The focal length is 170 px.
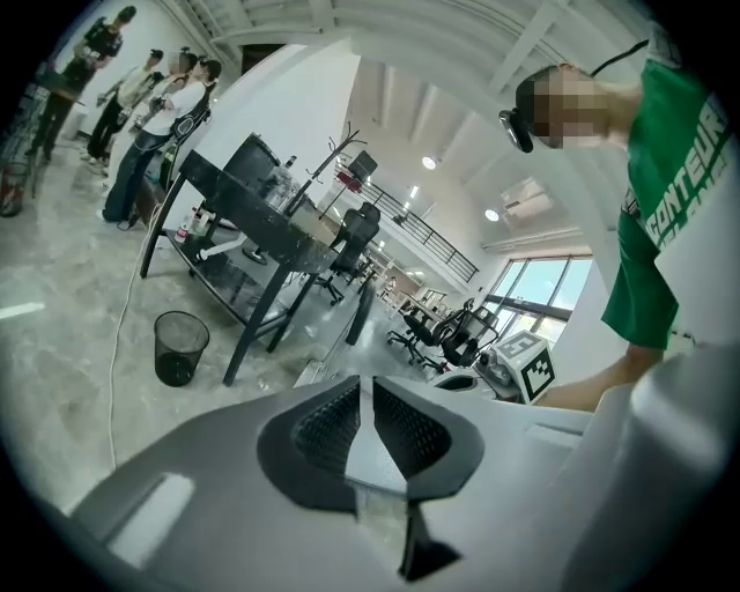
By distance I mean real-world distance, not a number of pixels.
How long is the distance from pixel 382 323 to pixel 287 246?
2629 mm

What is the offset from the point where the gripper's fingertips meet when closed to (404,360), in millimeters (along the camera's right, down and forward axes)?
(454, 805, 1918)

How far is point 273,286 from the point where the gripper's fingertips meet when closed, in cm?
63.4

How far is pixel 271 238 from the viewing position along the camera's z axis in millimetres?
587

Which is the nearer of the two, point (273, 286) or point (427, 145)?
point (273, 286)

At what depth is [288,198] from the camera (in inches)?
88.14

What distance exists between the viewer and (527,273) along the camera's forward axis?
4465 millimetres

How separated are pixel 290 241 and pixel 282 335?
0.788 m

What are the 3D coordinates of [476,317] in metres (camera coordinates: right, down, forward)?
(1.334, 0.330, 1.895)

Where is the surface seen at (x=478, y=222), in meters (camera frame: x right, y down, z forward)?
(4.397, -2.665, 5.960)

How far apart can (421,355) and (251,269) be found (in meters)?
2.331

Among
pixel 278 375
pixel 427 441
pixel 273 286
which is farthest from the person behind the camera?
pixel 278 375

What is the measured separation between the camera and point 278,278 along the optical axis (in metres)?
0.620

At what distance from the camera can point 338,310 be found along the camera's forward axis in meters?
2.040

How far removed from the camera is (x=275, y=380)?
94.0 cm

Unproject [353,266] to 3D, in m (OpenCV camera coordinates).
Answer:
(-0.150, -0.272, 1.989)

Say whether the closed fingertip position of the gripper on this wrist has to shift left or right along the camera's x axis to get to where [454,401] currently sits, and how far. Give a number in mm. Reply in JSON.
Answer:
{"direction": "right", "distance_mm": 33}

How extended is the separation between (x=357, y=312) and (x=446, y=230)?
7044mm

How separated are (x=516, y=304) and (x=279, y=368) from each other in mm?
5930

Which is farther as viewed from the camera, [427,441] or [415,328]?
[415,328]

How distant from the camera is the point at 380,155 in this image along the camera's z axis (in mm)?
5778

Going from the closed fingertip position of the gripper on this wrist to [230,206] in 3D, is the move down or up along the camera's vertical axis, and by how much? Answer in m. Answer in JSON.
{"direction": "up", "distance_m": 0.398}

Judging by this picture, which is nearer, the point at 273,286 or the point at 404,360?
the point at 273,286

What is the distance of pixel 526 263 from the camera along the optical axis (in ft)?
15.536

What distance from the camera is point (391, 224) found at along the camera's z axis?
248.23 inches

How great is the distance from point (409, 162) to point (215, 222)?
6943 millimetres

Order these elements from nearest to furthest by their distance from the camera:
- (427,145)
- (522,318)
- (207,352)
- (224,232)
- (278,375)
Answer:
(207,352)
(278,375)
(224,232)
(522,318)
(427,145)
